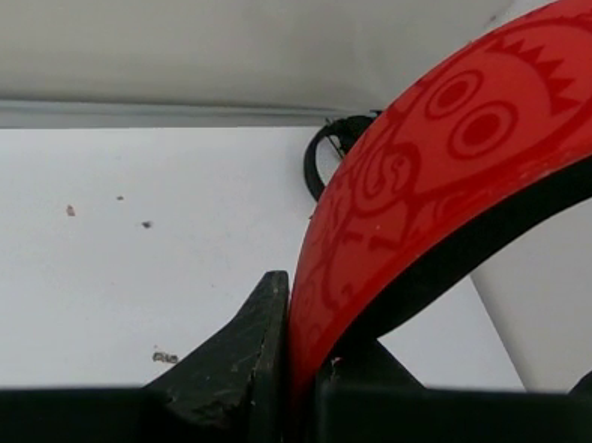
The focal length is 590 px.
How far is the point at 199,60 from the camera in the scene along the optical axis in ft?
2.625

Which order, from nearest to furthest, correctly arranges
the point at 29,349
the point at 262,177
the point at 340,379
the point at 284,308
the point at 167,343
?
the point at 340,379
the point at 284,308
the point at 29,349
the point at 167,343
the point at 262,177

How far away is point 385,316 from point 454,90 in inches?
1.40

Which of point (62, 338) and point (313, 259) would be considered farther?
point (62, 338)

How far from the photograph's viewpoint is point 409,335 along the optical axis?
86.3cm

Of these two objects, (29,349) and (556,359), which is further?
(556,359)

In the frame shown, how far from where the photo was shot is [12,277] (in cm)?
62.9

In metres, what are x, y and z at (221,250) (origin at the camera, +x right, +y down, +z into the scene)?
(-0.095, 0.037, 0.774)

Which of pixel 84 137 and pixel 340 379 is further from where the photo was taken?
pixel 84 137

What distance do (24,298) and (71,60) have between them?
11.28 inches

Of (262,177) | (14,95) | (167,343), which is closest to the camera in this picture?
(167,343)

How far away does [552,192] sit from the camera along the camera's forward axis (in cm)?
7.0

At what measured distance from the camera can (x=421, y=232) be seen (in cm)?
7.4

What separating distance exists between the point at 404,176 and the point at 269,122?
0.868 metres

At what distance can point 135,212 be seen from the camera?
73.9cm

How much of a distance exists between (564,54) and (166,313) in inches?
25.89

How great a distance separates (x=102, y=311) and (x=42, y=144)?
0.724ft

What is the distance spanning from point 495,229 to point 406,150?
0.019m

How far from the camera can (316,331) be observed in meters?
0.091

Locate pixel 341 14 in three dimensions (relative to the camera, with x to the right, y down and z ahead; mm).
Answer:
(63, -285, 809)

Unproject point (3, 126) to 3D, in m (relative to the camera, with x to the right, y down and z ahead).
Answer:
(-0.341, -0.111, 0.710)

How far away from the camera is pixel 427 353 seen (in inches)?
34.01

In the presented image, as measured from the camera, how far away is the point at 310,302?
0.094 meters
